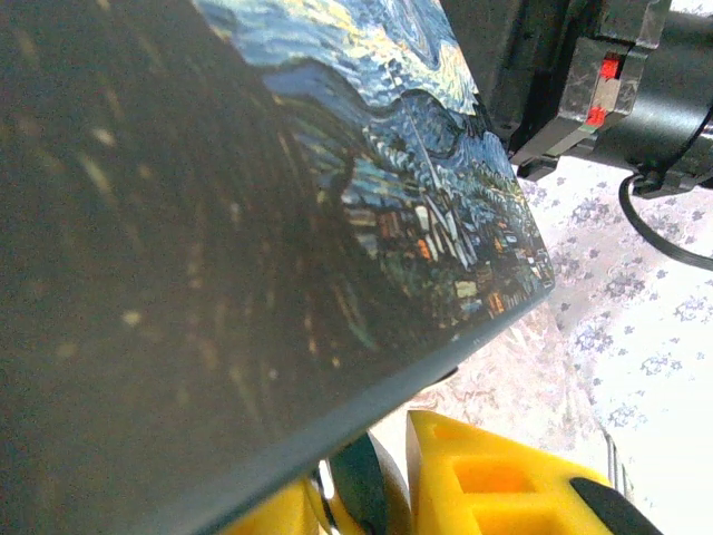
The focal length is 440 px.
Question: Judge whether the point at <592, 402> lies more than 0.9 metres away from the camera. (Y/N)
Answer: N

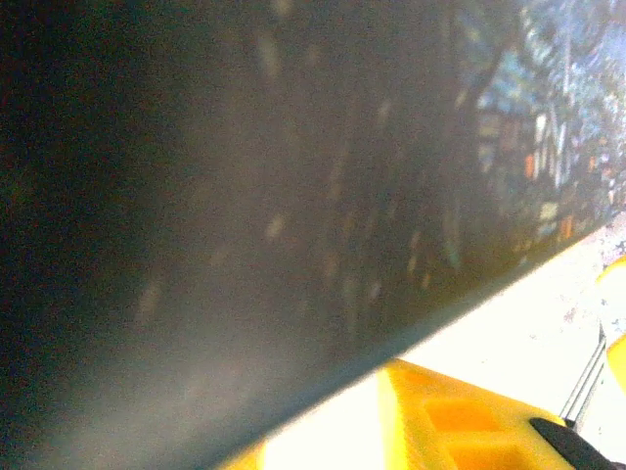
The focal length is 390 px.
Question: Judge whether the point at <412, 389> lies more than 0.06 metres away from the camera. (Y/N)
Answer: Y

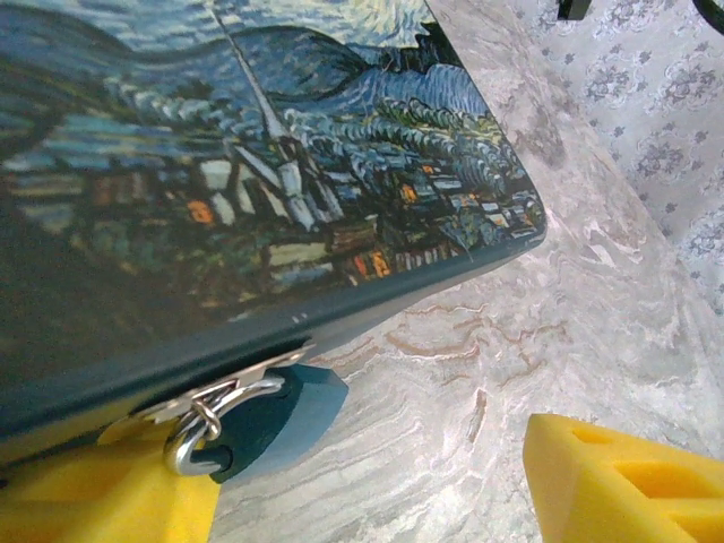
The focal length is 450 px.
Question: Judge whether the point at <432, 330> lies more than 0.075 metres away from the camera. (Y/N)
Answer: Y

